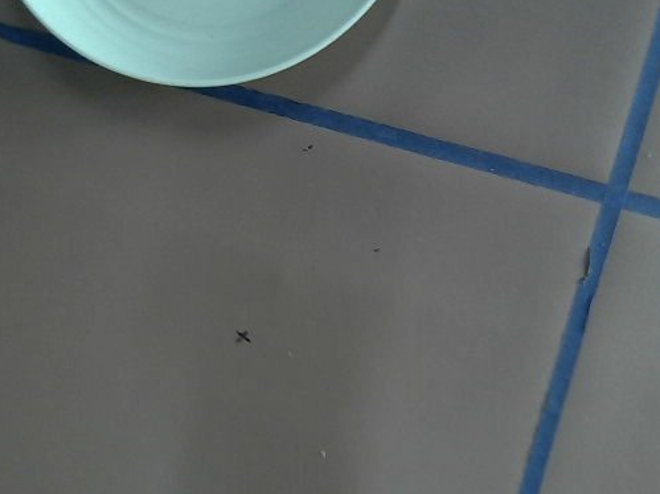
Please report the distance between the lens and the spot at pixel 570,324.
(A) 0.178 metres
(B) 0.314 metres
B
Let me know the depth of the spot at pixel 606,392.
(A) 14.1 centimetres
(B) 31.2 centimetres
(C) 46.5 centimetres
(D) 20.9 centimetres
B
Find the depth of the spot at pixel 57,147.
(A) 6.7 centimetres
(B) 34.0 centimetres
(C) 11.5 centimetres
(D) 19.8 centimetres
B
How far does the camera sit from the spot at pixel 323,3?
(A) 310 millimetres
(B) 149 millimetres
A
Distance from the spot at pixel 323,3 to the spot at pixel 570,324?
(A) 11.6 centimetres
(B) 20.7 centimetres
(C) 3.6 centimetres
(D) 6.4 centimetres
B
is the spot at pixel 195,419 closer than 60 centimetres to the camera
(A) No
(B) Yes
B
